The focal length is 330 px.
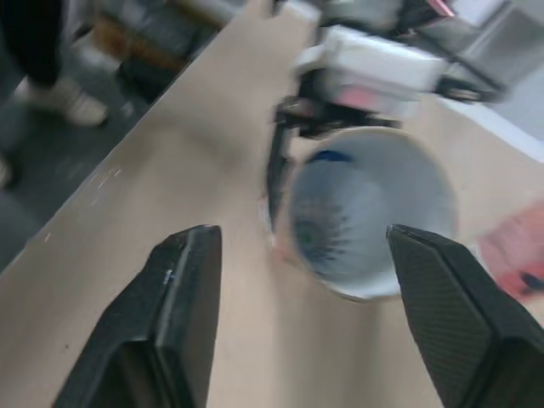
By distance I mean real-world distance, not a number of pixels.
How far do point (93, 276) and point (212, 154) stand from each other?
0.13 meters

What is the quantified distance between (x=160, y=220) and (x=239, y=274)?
63mm

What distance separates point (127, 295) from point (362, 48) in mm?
120

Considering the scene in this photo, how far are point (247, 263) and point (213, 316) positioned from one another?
0.482ft

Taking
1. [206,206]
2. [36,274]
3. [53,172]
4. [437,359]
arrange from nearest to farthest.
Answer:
[437,359]
[36,274]
[206,206]
[53,172]

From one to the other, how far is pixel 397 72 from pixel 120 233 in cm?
17.4

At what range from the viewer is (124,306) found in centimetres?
6.0

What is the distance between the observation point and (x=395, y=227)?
0.10 meters

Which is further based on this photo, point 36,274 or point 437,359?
point 36,274

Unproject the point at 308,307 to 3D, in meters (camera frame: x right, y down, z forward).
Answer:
(0.024, 0.069, 0.229)

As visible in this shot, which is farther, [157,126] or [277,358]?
[157,126]

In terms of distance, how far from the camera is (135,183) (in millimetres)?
226

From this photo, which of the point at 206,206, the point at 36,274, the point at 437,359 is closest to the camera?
the point at 437,359

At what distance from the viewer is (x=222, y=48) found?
0.35m

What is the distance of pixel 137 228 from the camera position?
21.0 centimetres

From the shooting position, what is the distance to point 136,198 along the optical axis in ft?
0.72

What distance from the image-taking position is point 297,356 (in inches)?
8.16

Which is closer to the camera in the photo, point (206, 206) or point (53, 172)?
point (206, 206)

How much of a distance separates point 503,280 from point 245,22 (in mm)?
375

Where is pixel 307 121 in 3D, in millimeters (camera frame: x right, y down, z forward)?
(19, -50, 198)

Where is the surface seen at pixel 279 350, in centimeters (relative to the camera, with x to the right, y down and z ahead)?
(0.3, 8.8, 20.4)

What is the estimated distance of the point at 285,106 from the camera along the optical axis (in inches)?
7.85

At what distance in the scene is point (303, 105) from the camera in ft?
0.62
